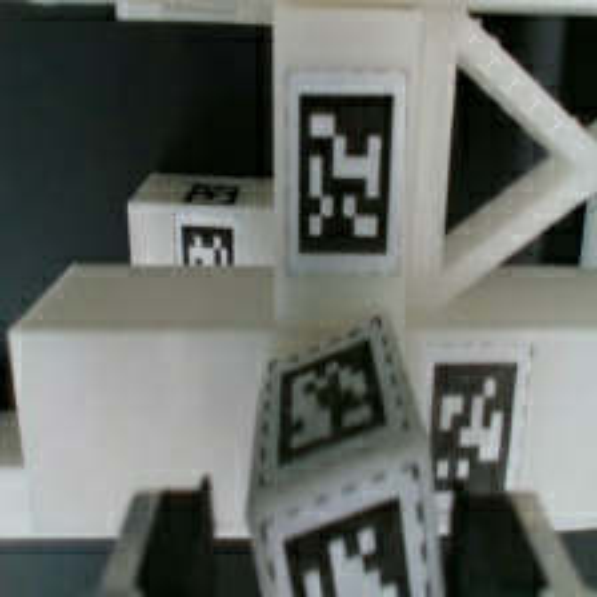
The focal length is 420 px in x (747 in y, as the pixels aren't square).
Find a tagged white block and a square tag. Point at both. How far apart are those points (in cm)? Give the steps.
Tagged white block: pixel (339, 499), depth ≈ 6.8 cm
Square tag: pixel (345, 129), depth ≈ 8.8 cm
Gap across the image ≈ 3.8 cm
Depth gap = 8.8 − 6.8 = 2.0 cm
Straight-line distance = √(gap across the image² + depth gap²) = √(3.8² + 2.0²) = 4.3 cm
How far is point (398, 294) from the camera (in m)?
0.095
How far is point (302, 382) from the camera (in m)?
0.087
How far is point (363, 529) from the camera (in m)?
0.069
